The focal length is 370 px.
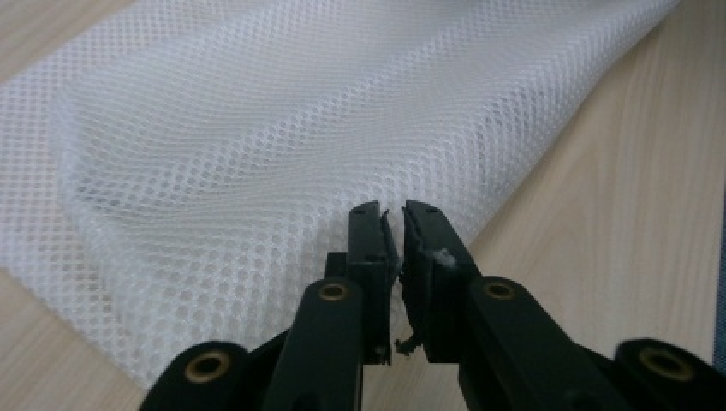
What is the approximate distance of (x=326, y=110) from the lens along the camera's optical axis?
175 mm

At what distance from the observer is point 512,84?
163mm

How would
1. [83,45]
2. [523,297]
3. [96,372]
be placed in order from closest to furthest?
1. [523,297]
2. [96,372]
3. [83,45]

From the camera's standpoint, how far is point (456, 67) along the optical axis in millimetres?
187

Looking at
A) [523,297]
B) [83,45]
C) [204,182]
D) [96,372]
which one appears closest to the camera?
[523,297]

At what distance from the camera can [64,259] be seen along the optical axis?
0.132 m

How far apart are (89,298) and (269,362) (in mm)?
93

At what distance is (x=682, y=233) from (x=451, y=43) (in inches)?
5.61

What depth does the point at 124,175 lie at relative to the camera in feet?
0.499

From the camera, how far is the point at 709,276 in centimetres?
15.9

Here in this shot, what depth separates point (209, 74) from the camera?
0.612 feet

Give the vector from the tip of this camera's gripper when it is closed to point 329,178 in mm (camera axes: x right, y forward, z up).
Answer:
(-21, 19, 17)

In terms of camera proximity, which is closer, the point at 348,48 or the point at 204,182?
the point at 204,182

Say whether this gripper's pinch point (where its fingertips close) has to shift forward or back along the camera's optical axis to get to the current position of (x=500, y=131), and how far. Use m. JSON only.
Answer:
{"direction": "forward", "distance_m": 0.043}

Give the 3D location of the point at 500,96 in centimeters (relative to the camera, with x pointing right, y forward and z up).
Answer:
(5.9, 16.0, 4.7)

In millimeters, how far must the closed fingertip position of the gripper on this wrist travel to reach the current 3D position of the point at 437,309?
39

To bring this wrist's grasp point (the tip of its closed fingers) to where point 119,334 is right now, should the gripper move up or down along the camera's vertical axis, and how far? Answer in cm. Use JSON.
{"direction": "down", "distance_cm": 3.2}

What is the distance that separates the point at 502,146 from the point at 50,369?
189 millimetres

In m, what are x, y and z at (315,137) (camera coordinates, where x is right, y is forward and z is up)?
(-0.021, 0.169, 0.031)

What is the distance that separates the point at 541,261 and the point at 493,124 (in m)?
0.062

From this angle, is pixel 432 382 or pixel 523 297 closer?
pixel 523 297

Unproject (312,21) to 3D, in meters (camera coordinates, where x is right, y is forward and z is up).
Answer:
(-0.028, 0.206, 0.102)

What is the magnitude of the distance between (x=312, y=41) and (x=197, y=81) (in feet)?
0.207

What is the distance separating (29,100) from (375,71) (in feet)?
0.541

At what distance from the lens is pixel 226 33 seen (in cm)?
19.7

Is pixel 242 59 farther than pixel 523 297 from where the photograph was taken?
Yes

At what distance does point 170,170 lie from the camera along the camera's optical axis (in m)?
0.151
